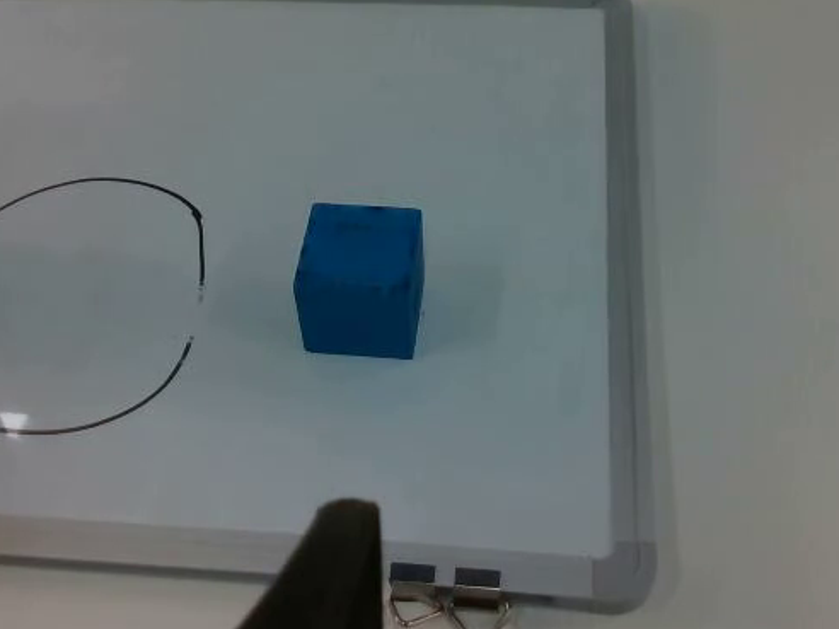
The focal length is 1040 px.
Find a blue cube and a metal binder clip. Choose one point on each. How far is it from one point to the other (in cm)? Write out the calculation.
Blue cube: at (360, 265), depth: about 44.1 cm
Metal binder clip: at (478, 587), depth: about 39.4 cm
Gap in the image plane: about 13.2 cm
Depth gap = 44.1 - 39.4 = 4.7 cm
Straight-line distance = sqrt(gap in the image plane^2 + depth gap^2) = sqrt(13.2^2 + 4.7^2) = 14.0 cm
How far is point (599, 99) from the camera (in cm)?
58.1
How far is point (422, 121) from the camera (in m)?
0.576
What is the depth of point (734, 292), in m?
0.493
